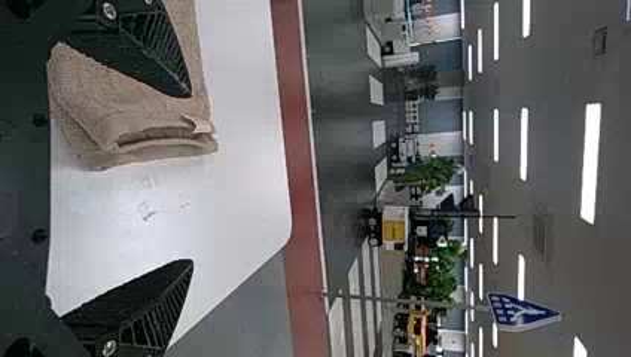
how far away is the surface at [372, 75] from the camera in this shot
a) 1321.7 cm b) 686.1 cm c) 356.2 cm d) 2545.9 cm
b
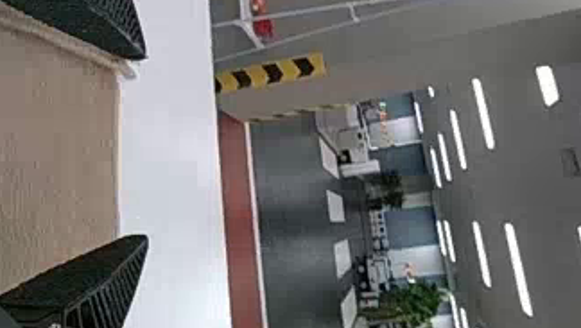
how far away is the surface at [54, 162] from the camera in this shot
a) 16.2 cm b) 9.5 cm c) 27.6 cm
c
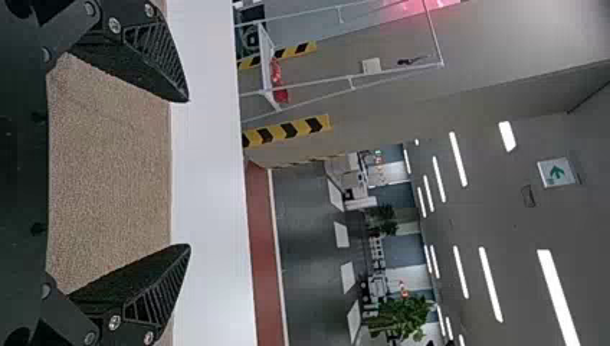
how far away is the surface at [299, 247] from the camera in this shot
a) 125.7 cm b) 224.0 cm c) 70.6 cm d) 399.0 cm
d
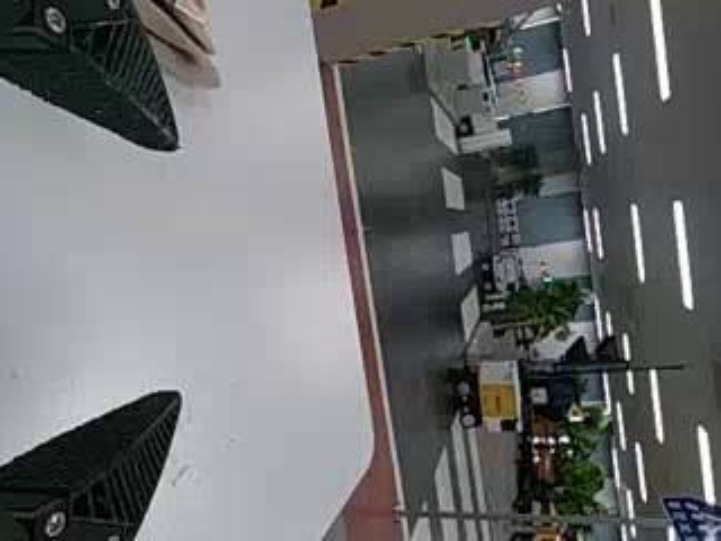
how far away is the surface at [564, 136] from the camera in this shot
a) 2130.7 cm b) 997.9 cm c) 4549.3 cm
b
